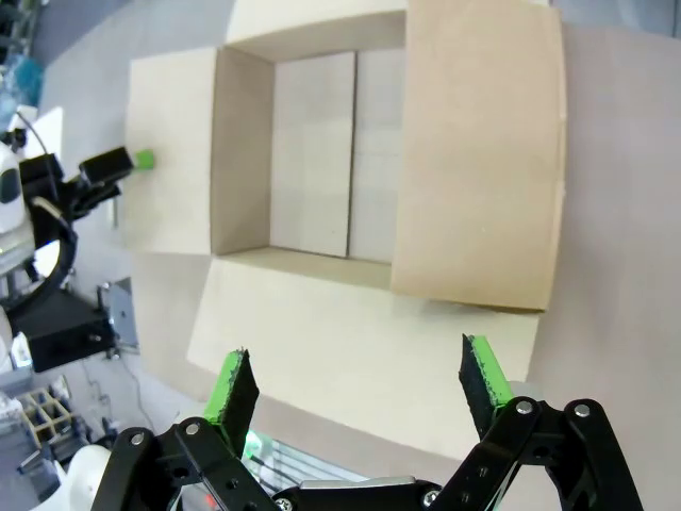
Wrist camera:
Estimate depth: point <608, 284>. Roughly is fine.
327 mm
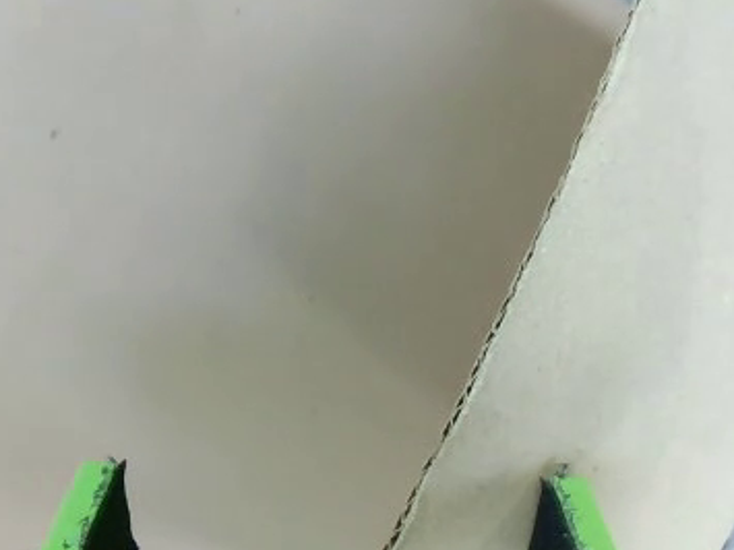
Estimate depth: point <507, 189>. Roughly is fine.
282 mm
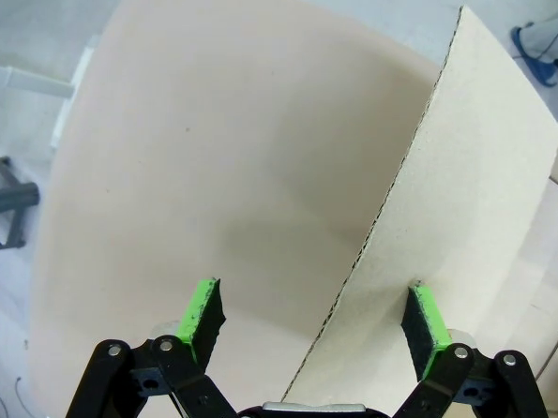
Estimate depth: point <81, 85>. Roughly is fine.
280 mm
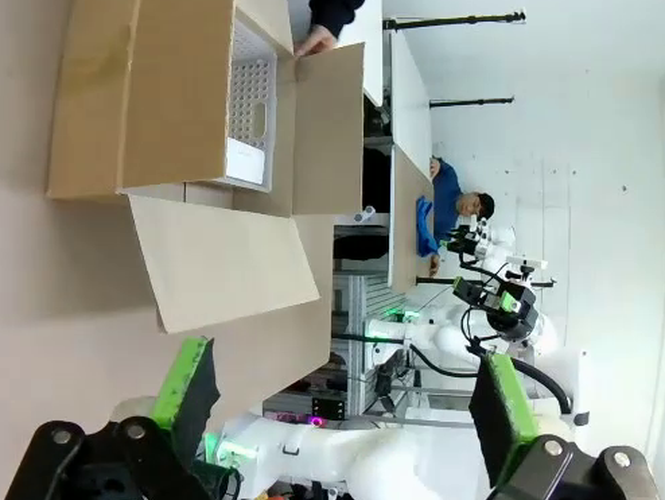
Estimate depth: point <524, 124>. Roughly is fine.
3352 mm
